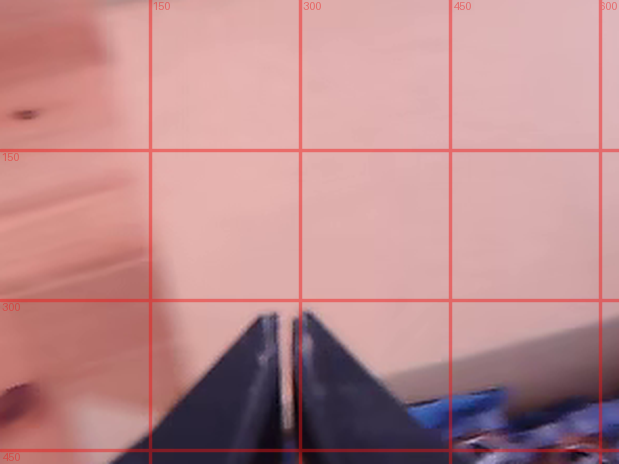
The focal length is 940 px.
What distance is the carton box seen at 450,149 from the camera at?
The distance between the lens and the carton box seen at 450,149 is 315 mm.
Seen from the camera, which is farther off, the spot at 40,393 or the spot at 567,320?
Comparing the spot at 40,393 with the spot at 567,320, the object at greater depth is the spot at 40,393.
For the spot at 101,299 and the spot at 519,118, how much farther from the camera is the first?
The depth gap between the spot at 519,118 and the farther spot at 101,299 is 110 mm.
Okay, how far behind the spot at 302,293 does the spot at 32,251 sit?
With the spot at 302,293 set to zero depth, the spot at 32,251 sits at 152 mm.
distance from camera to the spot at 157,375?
The camera's distance to the spot at 157,375 comes out to 410 mm.
